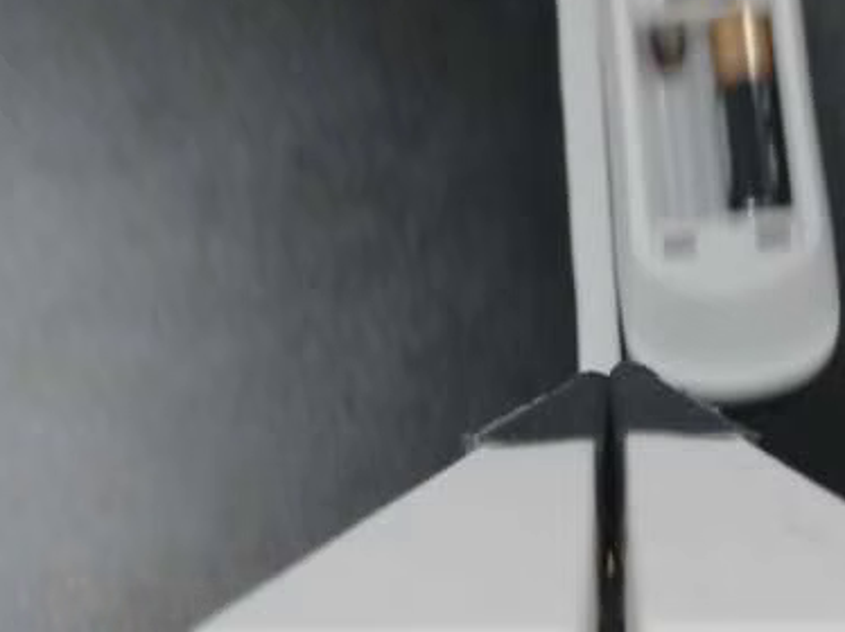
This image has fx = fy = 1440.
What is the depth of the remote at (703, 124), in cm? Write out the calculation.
Actual size ≈ 4.3 cm
Opposite edges: (612, 133), (814, 115)
Apparent size = sqrt((814 - 612)^2 + (133 - 115)^2) = 203 px
Distance = focal length * actual size / apparent size = 1440 * 4.3 / 203 = 30.5 cm
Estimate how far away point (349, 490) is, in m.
0.323
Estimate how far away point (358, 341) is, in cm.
33.0
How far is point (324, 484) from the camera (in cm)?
32.3
